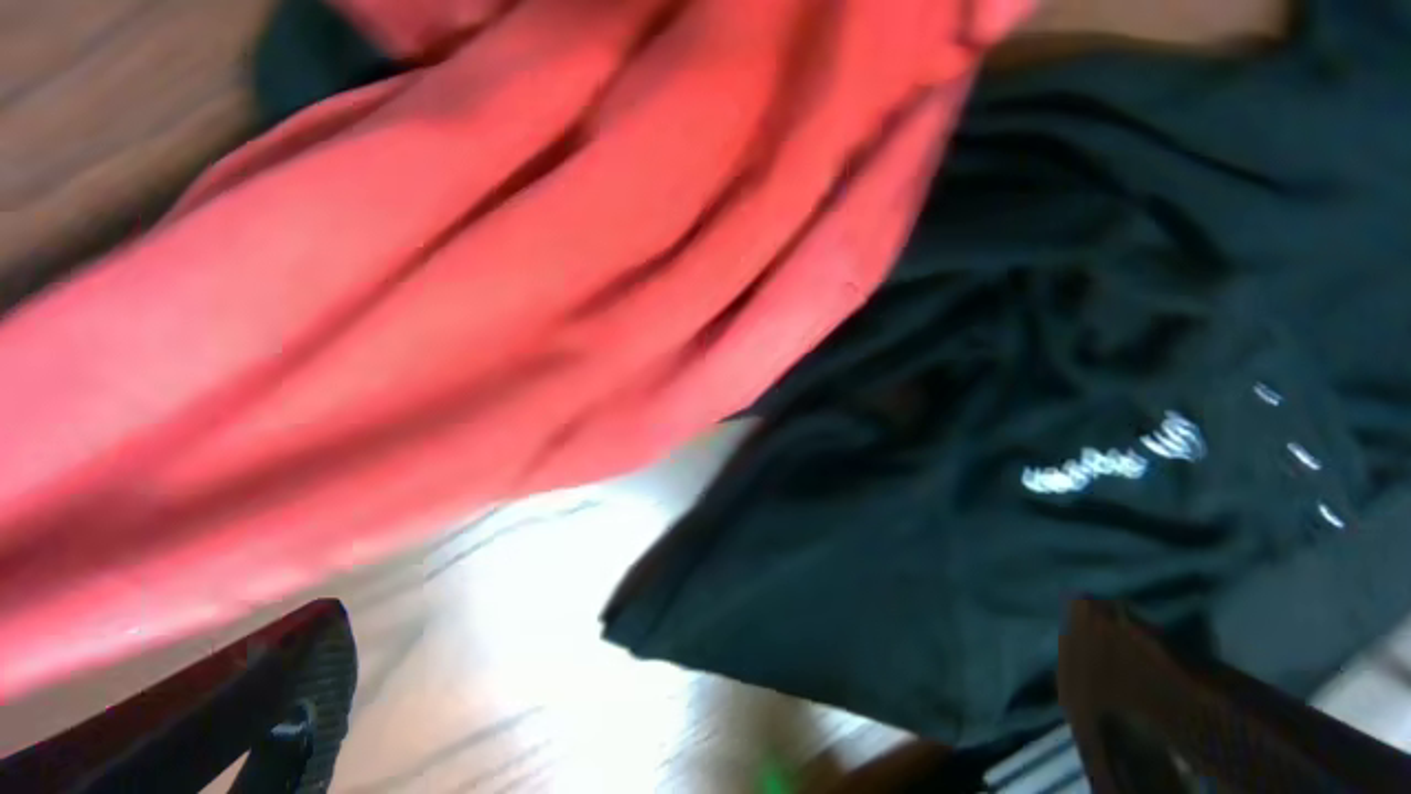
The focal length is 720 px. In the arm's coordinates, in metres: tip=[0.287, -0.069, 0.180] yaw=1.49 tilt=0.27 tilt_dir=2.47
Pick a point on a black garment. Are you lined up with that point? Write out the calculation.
Black garment: at (1094, 417)
Going straight down, the gripper lands at: (628, 390)
Gap right in the image ≈ 0.189 m
Gap up in the image ≈ -0.016 m
Image right, in the arm's axes = (cos(yaw), sin(yaw)) = (cos(1.49), sin(1.49)) = (0.081, 0.997)
Image up, in the arm's axes = (-sin(yaw), cos(yaw)) = (-0.997, 0.081)
Move = gap right * image right + gap up * image up = 0.189 * (0.081, 0.997) + (-0.016) * (-0.997, 0.081) = (0.031, 0.187) m
Goal = tip + move = (0.287, -0.069) + (0.031, 0.187) = (0.318, 0.118) m
Distance to move = sqrt(0.031^2 + 0.187^2) = 0.190 m
Lined up (within 0.02 m)? 0.190 >= 0.02, so no
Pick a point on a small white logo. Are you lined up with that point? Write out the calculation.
Small white logo: at (1173, 442)
Going straight down, the gripper lands at: (628, 390)
Gap right in the image ≈ 0.226 m
Gap up in the image ≈ -0.027 m
Image right, in the arm's axes = (cos(yaw), sin(yaw)) = (cos(1.49), sin(1.49)) = (0.081, 0.997)
Image up, in the arm's axes = (-sin(yaw), cos(yaw)) = (-0.997, 0.081)
Move = gap right * image right + gap up * image up = 0.226 * (0.081, 0.997) + (-0.027) * (-0.997, 0.081) = (0.045, 0.223) m
Goal = tip + move = (0.287, -0.069) + (0.045, 0.223) = (0.332, 0.154) m
Distance to move = sqrt(0.045^2 + 0.223^2) = 0.227 m
Lined up (within 0.02 m)? 0.227 >= 0.02, so no
